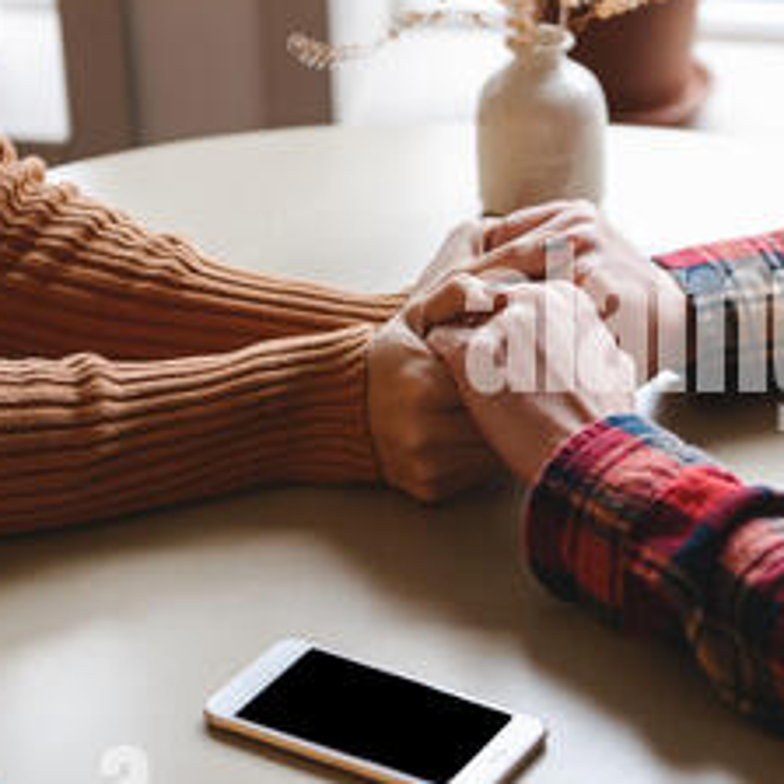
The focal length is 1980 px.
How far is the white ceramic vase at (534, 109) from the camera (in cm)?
149.9
